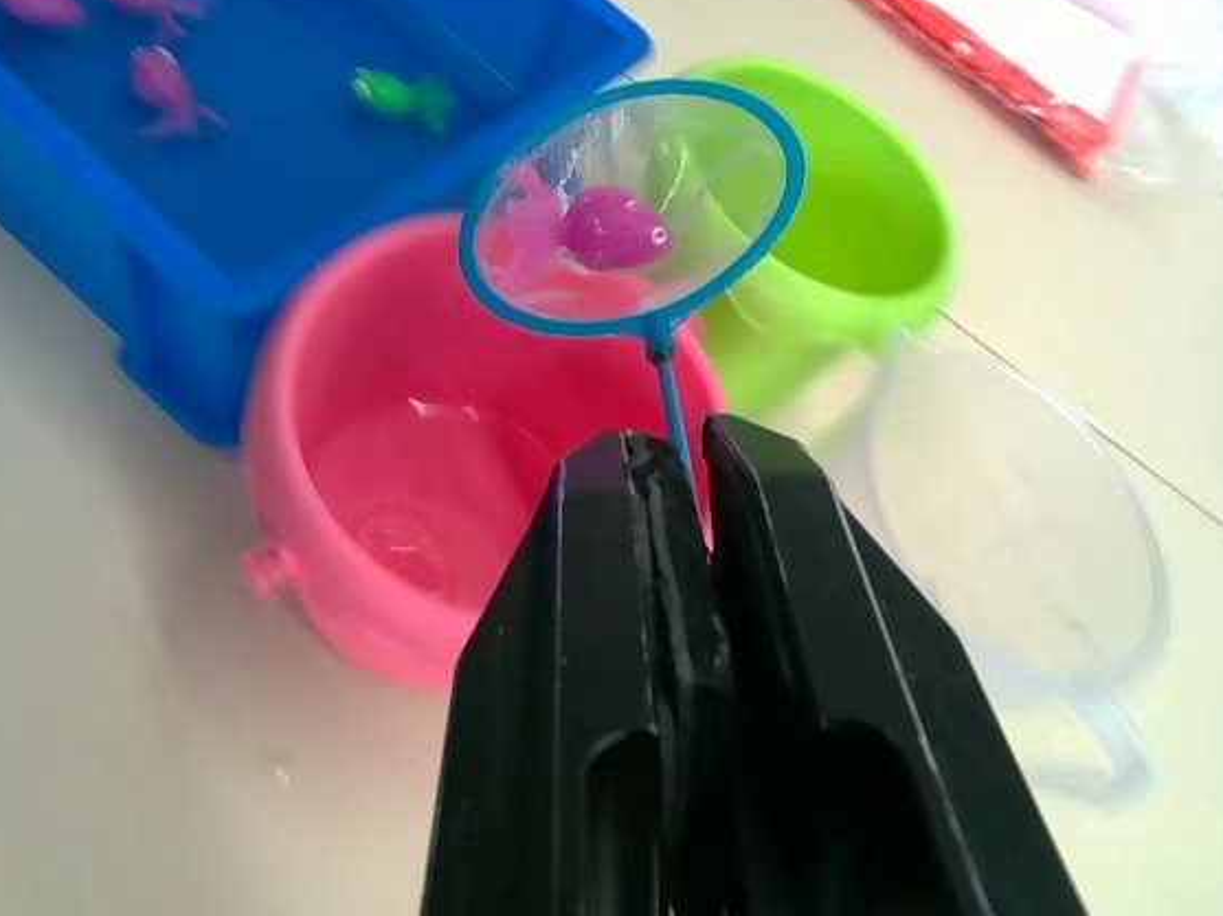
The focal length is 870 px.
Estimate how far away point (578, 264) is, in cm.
18.4
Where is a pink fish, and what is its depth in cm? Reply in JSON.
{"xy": [159, 80], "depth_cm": 28.0}
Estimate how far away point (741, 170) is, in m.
0.182
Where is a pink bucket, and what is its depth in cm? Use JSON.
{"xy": [411, 420], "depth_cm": 25.4}
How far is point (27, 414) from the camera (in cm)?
22.6
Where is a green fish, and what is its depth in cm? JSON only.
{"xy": [427, 102], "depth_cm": 33.2}
